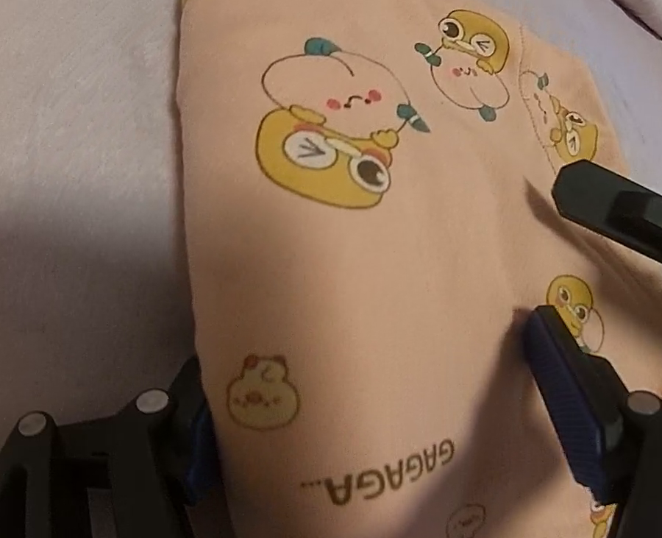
[INFO] point (45, 389) camera range: 0.075 m
[INFO] point (335, 403) depth from viewpoint: 0.081 m
[INFO] sensor-to-point (210, 268) distance: 0.089 m
[INFO] which farther point (655, 271) vs point (240, 173): point (655, 271)
[INFO] point (182, 515) depth: 0.065 m
[INFO] measured depth of point (560, 436): 0.084 m
